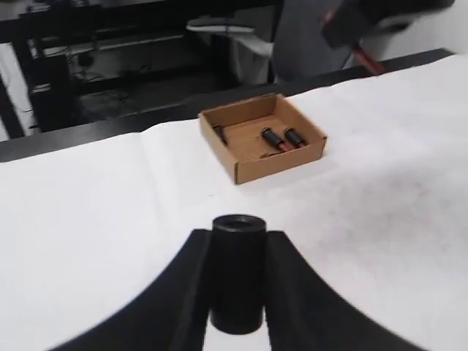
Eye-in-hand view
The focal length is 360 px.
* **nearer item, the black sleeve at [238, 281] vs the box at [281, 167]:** The black sleeve.
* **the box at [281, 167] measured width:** 16.4 centimetres.
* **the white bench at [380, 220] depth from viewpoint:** 46.8 centimetres.
